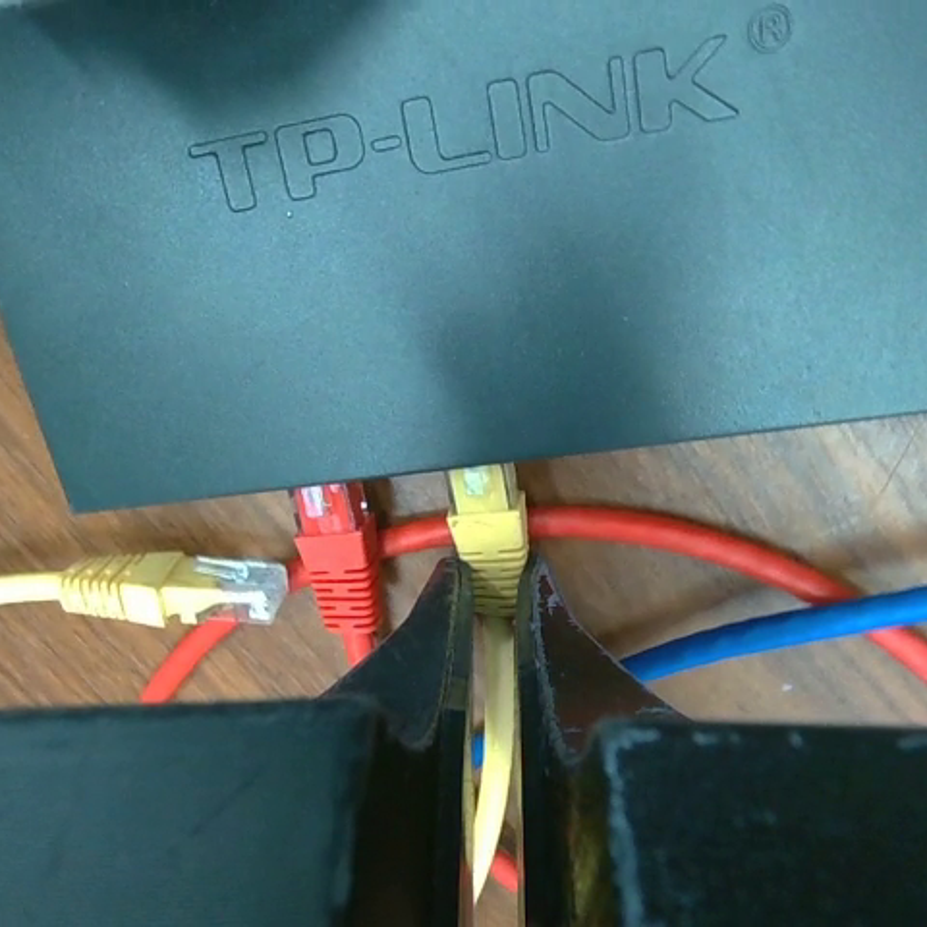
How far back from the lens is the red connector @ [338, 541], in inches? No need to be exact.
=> Around 5in.
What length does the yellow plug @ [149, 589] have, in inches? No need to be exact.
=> close to 2in
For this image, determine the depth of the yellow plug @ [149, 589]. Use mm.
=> Roughly 145mm.
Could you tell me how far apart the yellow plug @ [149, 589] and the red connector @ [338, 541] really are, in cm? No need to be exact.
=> The distance is about 4cm.
